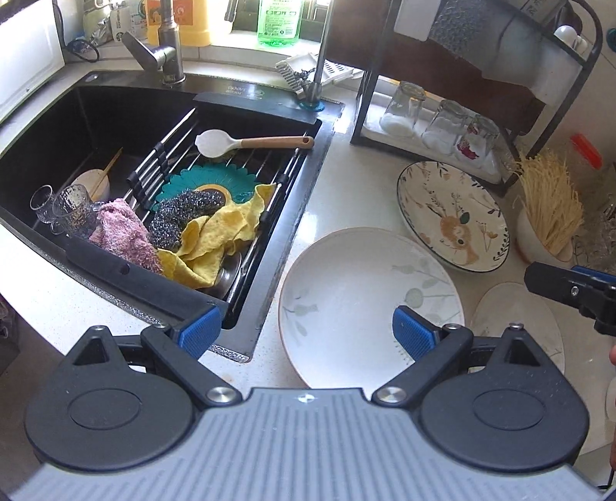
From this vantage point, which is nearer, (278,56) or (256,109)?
(256,109)

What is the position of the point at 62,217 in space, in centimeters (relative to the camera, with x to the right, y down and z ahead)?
(-42.9, -4.8, 36.3)

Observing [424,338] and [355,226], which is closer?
[424,338]

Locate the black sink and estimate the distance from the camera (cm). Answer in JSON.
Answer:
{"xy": [116, 115], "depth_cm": 51.9}

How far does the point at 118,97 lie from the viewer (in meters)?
0.48

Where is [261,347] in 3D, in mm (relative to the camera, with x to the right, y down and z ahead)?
(-44, 94, 254)

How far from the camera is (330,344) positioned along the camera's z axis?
0.27 m

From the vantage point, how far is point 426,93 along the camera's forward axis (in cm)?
40.8

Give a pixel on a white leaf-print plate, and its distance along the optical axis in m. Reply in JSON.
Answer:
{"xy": [366, 304], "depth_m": 0.292}

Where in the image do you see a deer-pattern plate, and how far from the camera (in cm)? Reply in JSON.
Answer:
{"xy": [452, 216], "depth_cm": 36.8}

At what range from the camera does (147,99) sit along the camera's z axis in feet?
1.55

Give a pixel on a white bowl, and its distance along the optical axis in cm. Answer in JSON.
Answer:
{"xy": [534, 241], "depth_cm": 30.5}

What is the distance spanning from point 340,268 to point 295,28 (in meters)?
0.51

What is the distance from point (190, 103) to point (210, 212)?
234 millimetres

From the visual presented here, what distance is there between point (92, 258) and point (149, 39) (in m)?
0.56

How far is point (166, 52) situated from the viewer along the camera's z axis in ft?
1.27

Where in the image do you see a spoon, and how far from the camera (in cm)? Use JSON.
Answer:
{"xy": [250, 143], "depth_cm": 42.8}

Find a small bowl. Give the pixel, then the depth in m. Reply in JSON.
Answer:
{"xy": [92, 183], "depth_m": 0.496}

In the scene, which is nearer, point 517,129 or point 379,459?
point 379,459

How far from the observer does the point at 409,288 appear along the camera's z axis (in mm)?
298

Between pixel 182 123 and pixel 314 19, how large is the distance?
35.7 cm

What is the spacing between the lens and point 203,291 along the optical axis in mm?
334

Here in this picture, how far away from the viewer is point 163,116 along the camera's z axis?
0.49 meters
